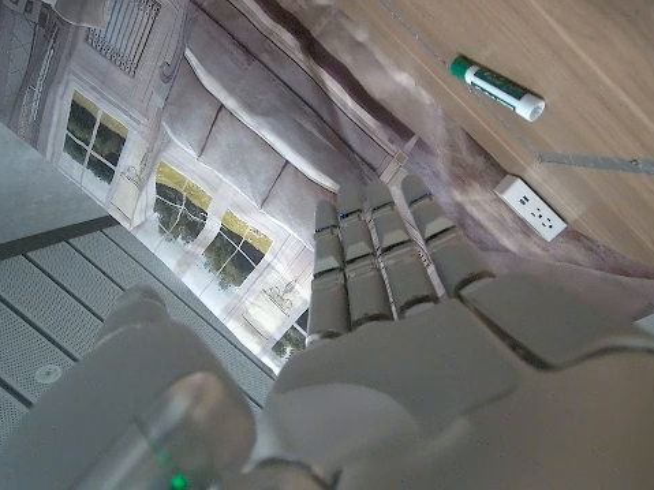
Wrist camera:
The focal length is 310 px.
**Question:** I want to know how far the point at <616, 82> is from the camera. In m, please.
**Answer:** About 0.179 m

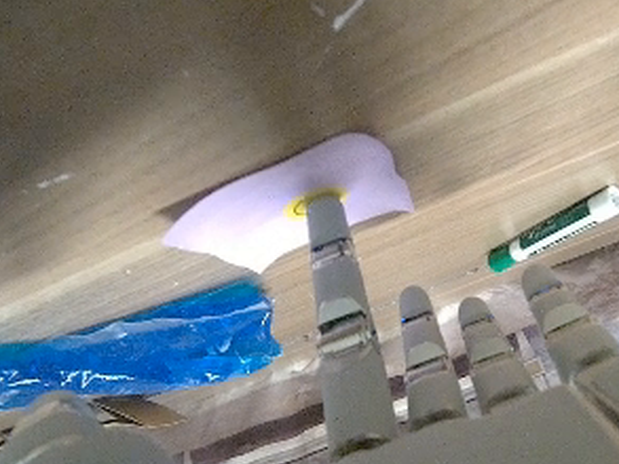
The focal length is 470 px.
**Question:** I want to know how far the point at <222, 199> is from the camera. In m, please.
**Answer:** About 0.152 m

